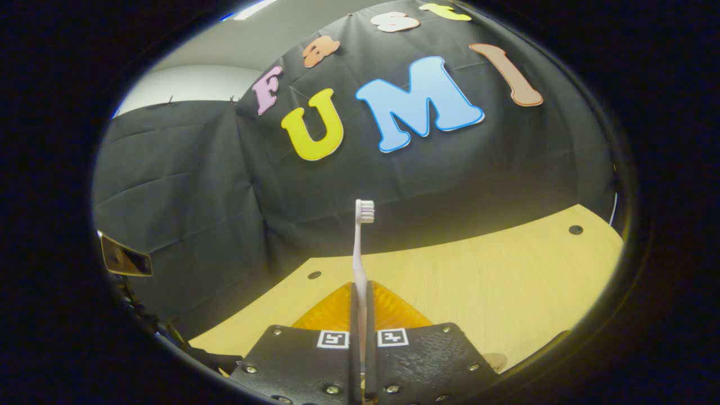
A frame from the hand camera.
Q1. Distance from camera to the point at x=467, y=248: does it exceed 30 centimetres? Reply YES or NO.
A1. YES

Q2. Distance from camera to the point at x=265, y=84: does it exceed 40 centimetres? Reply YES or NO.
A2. YES

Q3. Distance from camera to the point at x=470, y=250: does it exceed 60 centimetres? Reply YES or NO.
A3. NO

